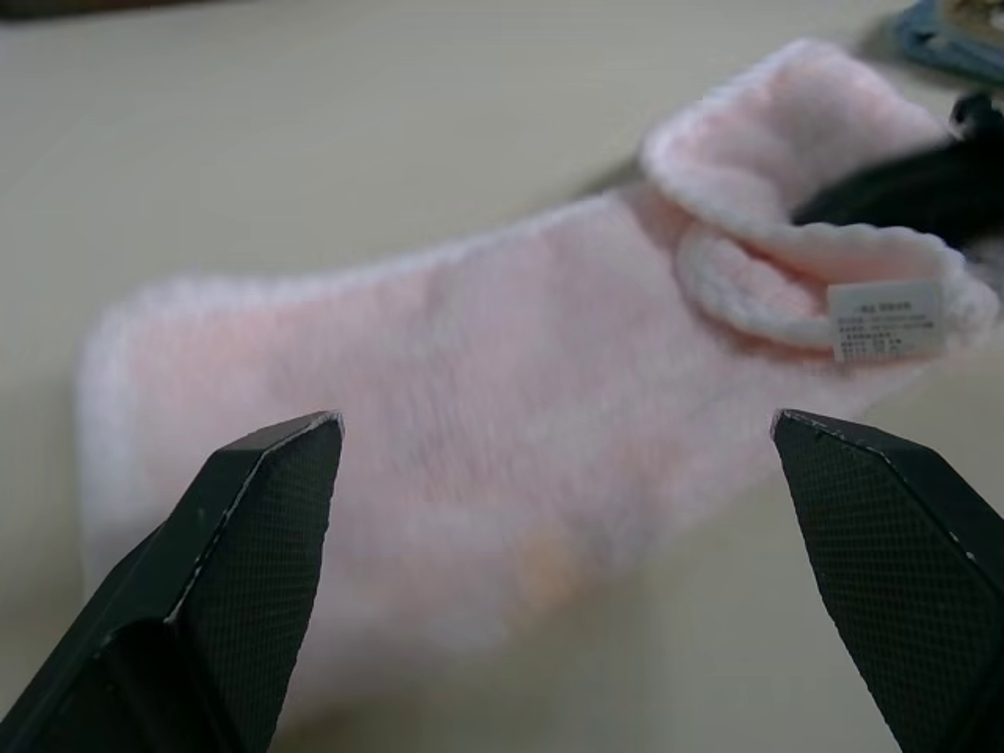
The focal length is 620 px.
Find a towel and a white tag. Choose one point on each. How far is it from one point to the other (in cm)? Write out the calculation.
Towel: at (559, 385), depth ≈ 16.9 cm
White tag: at (880, 320), depth ≈ 17.4 cm
Difference across the image ≈ 9.4 cm
Depth difference = 17.4 − 16.9 = 0.5 cm
Total distance = √(difference across the image² + depth difference²) = √(9.4² + 0.5²) = 9.4 cm
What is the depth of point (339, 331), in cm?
17.5
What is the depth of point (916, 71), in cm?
36.8
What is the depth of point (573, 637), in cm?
12.6
